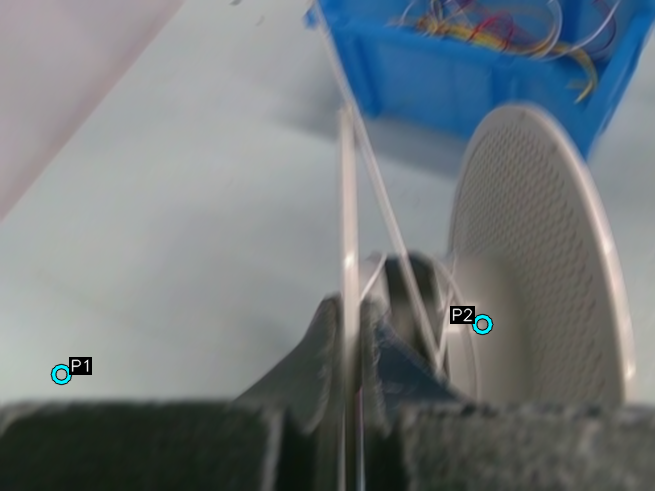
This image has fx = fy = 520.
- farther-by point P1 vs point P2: 26.7 cm
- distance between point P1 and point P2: 39.6 cm
